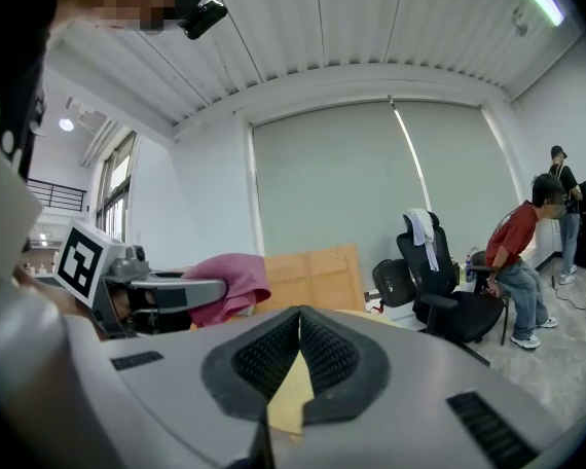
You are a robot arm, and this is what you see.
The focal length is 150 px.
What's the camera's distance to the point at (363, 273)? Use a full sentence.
The camera is separated from the point at (363, 273) by 1.39 m.
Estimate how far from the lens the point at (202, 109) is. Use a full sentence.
The point at (202, 109) has a depth from the camera of 1.51 m.
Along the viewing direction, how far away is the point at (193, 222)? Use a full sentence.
The point at (193, 222) has a depth from the camera of 1.57 m.
